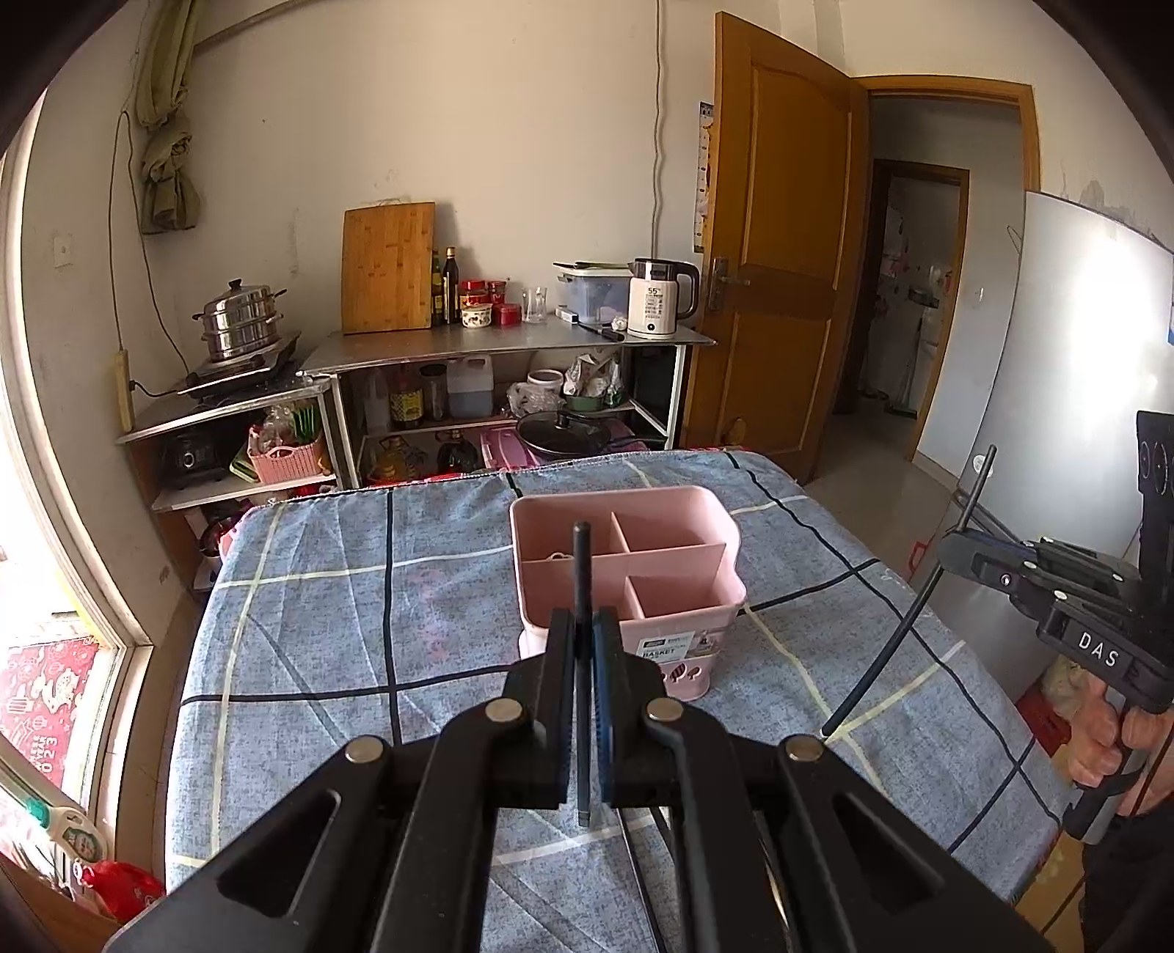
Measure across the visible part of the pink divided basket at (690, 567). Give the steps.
True span ~ 15.3 cm
Edges: (519, 604), (745, 589)
Span in the image = sqrt((745 - 519)**2 + (604 - 589)**2) = 226 px
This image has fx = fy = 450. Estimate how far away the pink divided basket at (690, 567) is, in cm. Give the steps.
Distance from the camera = focal length * true span / span in the image = 450 * 15.3 / 226 = 30.5 cm
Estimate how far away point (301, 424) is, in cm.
106.4
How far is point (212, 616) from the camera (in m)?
0.345
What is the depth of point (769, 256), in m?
1.306
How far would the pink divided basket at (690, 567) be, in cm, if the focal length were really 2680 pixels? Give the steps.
Distance from the camera = focal length * true span / span in the image = 2680 * 15.3 / 226 = 181.4 cm
